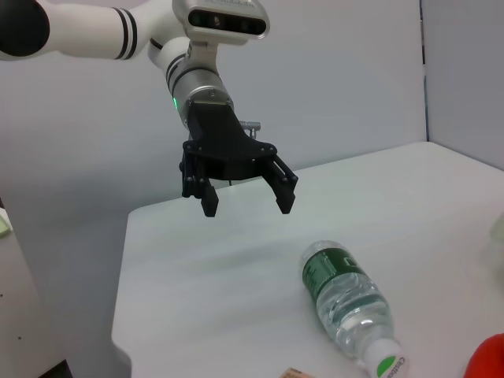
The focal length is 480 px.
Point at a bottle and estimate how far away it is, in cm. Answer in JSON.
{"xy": [346, 303], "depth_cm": 41.9}
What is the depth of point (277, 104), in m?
0.88
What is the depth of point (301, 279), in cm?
56.1
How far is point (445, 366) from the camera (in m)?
0.40
